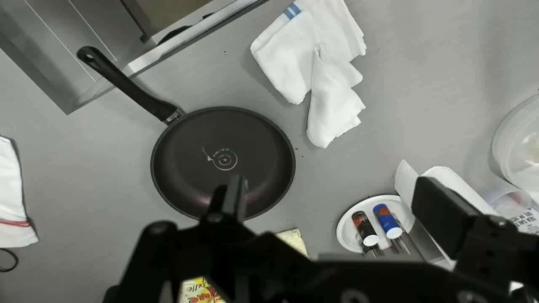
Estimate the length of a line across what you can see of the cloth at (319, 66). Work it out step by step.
Physical size ≈ 18.7 cm
Edges: (281, 93), (362, 38)
Apparent size = √((362 − 281)² + (93 − 38)²) = 98 px
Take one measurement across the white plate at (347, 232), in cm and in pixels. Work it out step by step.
Physical size ≈ 15.5 cm
Edges: (357, 203), (390, 246)
Apparent size = √((390 − 357)² + (246 − 203)²) = 54 px
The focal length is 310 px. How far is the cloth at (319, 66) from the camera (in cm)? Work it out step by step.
Depth = focal length × physical size ÷ apparent size = 310 × 18.7 ÷ 98 = 59.2 cm
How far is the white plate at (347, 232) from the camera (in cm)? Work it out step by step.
Depth = focal length × physical size ÷ apparent size = 310 × 15.5 ÷ 54 = 89.0 cm
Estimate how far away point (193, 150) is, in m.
0.707
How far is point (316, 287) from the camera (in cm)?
7.5
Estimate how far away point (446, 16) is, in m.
0.598
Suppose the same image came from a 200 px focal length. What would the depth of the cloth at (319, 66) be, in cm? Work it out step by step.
Depth = focal length × physical size ÷ apparent size = 200 × 18.7 ÷ 98 = 38.2 cm
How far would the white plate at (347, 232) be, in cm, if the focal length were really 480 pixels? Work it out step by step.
Depth = focal length × physical size ÷ apparent size = 480 × 15.5 ÷ 54 = 137.8 cm
